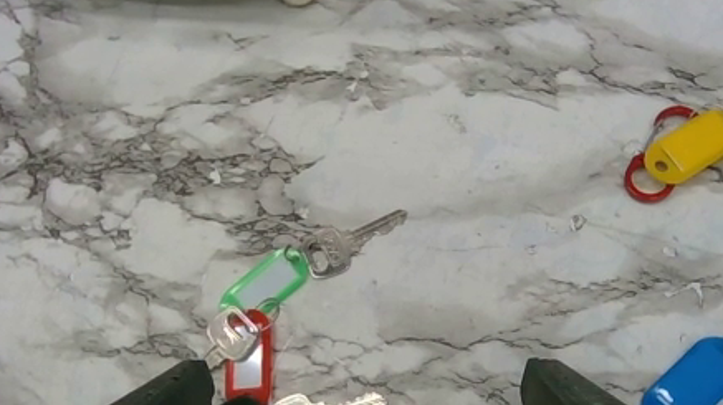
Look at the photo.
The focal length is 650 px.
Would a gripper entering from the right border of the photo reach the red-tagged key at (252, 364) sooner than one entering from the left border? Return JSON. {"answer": "no"}
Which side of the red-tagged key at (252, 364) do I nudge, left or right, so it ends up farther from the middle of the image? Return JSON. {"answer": "right"}
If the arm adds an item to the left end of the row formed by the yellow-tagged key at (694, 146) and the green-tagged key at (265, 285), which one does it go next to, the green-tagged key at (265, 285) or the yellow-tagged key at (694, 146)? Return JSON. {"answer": "the green-tagged key"}
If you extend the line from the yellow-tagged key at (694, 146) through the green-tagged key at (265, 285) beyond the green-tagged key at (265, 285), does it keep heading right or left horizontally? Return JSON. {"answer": "left"}
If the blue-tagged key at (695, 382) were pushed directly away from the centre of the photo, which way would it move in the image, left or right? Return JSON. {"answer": "right"}
